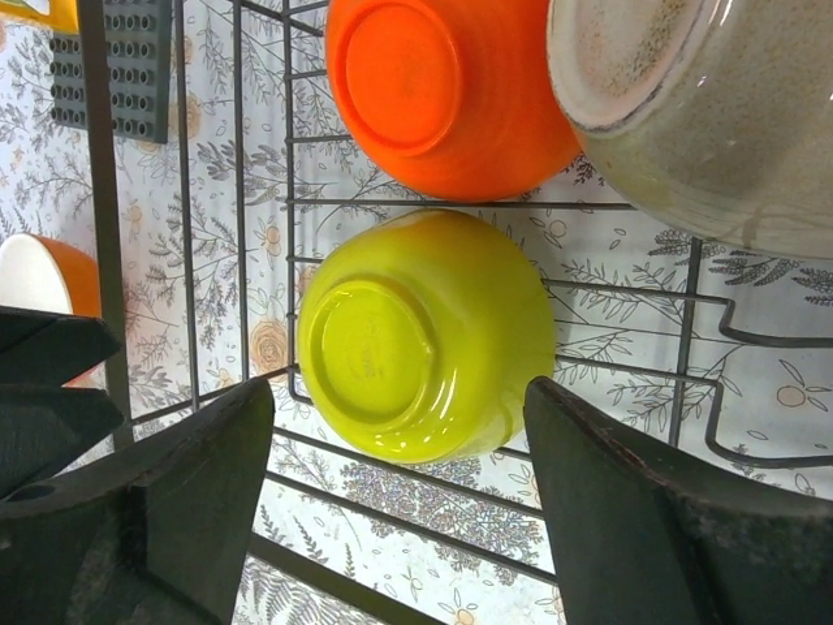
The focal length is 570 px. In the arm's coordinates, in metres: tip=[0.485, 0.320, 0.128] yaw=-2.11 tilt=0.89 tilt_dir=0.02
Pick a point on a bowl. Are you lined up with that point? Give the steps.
Bowl: at (428, 335)
Going straight down, the gripper lands at: (497, 346)
Gap right in the picture ≈ -0.019 m
Gap up in the picture ≈ 0.005 m
Picture right, in the arm's axes = (cos(yaw), sin(yaw)) = (cos(-2.11), sin(-2.11)) = (-0.513, -0.858)
Picture up, in the arm's axes = (-sin(yaw), cos(yaw)) = (0.858, -0.513)
Move = gap right * picture right + gap up * picture up = -0.019 * (-0.513, -0.858) + 0.005 * (0.858, -0.513) = (0.014, 0.014) m
Target = tip + move = (0.485, 0.320) + (0.014, 0.014) = (0.499, 0.334) m
Distance to move = sqrt(0.014^2 + 0.014^2) = 0.01980 m
Lined up (within 0.02 m)? 0.01980 < 0.02, so yes
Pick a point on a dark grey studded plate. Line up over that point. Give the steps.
Dark grey studded plate: at (133, 104)
Going straight down, the gripper lands at: (497, 346)
Gap right in the picture ≈ -0.277 m
Gap up in the picture ≈ 0.126 m
Picture right, in the arm's axes = (cos(yaw), sin(yaw)) = (cos(-2.11), sin(-2.11)) = (-0.513, -0.858)
Picture up, in the arm's axes = (-sin(yaw), cos(yaw)) = (0.858, -0.513)
Move = gap right * picture right + gap up * picture up = -0.277 * (-0.513, -0.858) + 0.126 * (0.858, -0.513) = (0.250, 0.173) m
Target = tip + move = (0.485, 0.320) + (0.250, 0.173) = (0.735, 0.493) m
Distance to move = sqrt(0.250^2 + 0.173^2) = 0.304 m
Lined up before the move (within 0.02 m)? 0.304 >= 0.02, so no
